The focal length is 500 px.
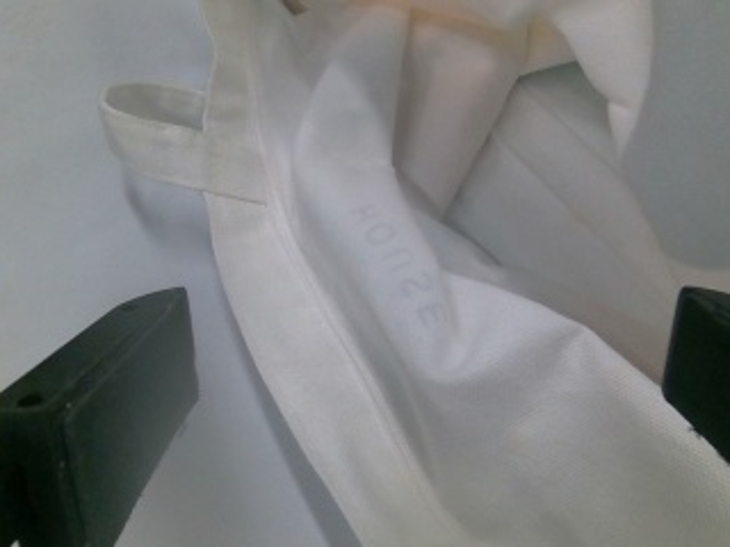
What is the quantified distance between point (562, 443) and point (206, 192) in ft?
0.506

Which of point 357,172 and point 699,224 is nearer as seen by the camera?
point 699,224

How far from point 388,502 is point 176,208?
17.9cm

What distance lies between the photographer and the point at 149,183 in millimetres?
257

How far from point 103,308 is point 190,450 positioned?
0.080 meters

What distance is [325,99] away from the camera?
207mm

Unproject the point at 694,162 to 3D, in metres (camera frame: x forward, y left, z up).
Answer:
(0.147, -0.101, 0.034)

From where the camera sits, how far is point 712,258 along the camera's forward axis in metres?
0.140

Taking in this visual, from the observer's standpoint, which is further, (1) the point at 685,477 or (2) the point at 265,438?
(2) the point at 265,438

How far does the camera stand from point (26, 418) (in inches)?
2.25

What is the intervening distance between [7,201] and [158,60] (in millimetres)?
123

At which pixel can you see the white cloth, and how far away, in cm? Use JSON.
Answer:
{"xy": [448, 343], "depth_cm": 12.6}

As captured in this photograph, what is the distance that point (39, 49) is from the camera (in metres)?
0.343

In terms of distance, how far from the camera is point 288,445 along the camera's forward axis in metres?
0.176

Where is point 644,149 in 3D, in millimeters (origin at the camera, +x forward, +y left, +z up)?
(165, -95, 42)

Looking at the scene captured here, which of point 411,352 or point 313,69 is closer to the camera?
point 411,352

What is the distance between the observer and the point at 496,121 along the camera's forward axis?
233mm

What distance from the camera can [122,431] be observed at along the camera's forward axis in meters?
0.071
